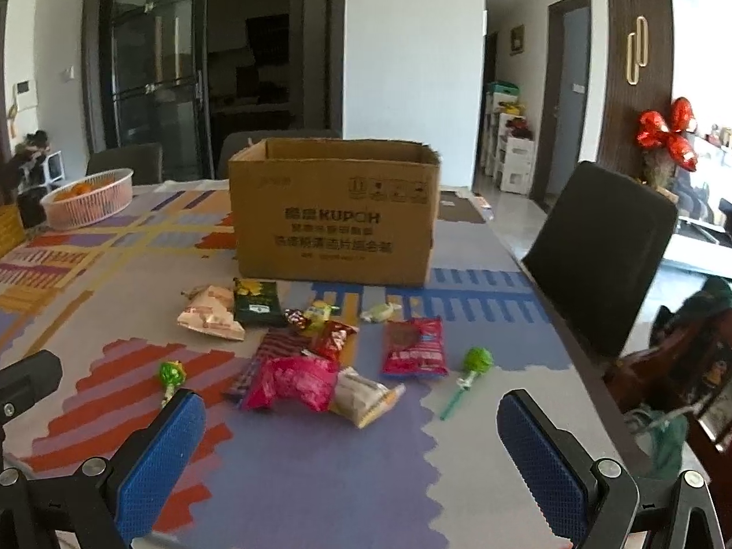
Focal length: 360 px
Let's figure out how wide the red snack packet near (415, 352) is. Something like 5.3 centimetres.
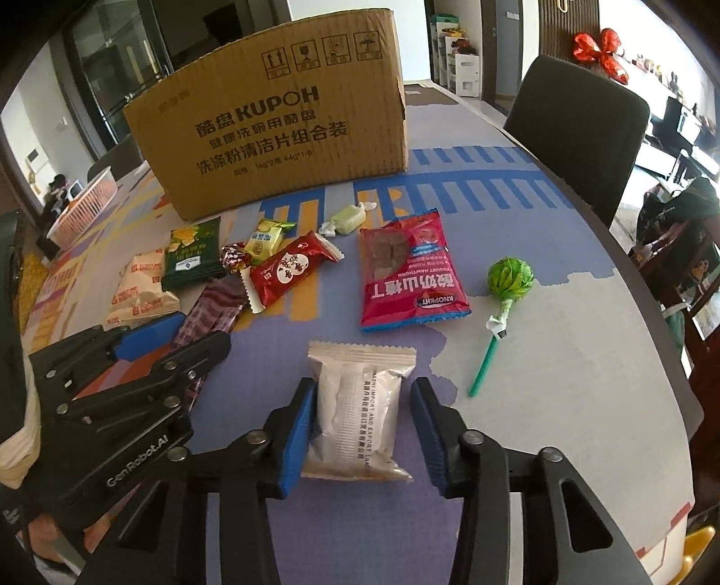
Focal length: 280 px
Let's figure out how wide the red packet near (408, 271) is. Something like 5.0 centimetres.
